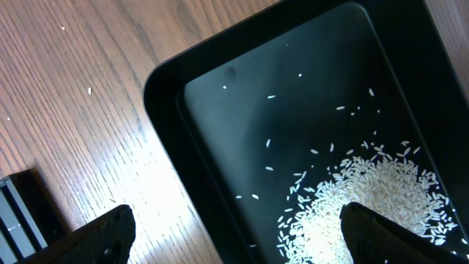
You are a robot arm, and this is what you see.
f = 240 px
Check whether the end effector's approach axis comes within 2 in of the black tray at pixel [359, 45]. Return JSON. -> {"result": false}
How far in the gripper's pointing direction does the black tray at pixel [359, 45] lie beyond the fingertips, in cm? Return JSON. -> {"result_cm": 12}
